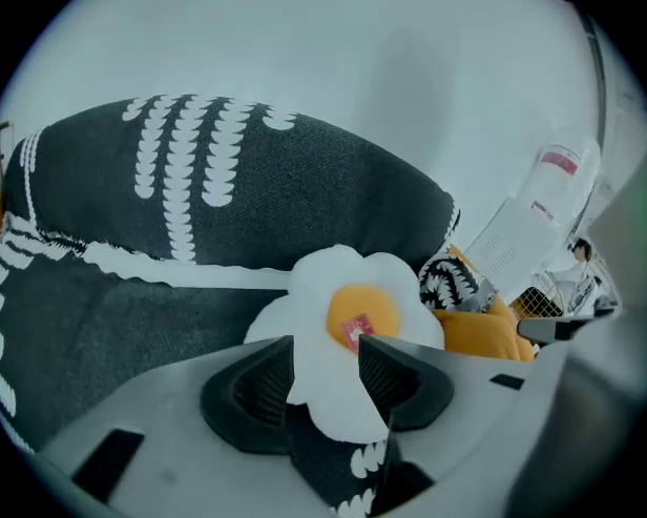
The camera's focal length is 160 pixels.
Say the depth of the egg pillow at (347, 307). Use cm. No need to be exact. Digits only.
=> 22
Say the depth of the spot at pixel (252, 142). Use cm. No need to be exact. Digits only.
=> 18
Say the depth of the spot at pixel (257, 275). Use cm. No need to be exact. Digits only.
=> 28
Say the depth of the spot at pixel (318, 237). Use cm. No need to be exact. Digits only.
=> 27
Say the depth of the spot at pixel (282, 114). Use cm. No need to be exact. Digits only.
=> 18
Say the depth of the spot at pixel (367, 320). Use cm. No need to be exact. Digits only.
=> 20
